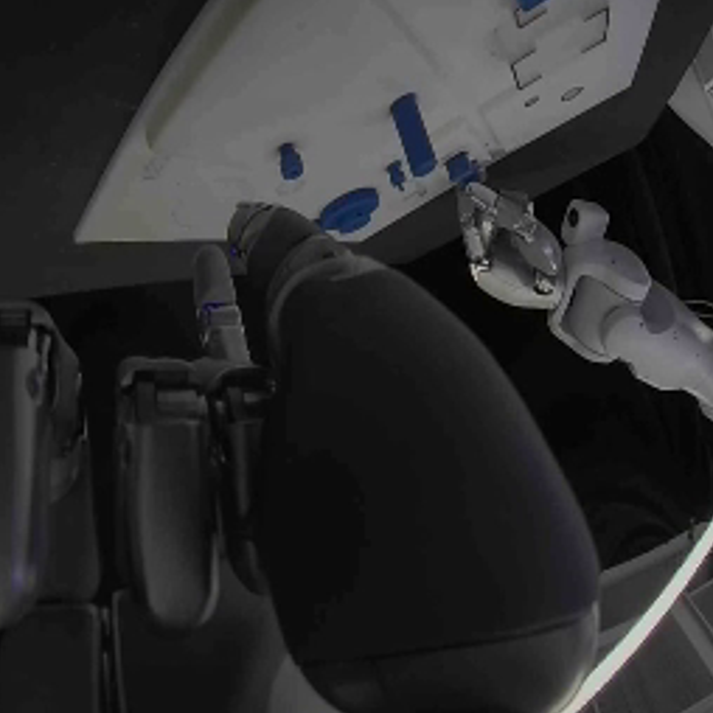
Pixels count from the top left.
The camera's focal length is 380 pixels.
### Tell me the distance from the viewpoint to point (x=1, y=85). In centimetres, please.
~8.9 cm

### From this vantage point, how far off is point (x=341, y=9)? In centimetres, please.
~12.3 cm

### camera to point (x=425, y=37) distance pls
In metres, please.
~0.173 m

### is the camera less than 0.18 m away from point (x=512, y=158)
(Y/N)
N

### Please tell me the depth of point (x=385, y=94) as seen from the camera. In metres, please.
~0.188 m

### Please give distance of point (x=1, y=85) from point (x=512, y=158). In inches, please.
~19.8 in

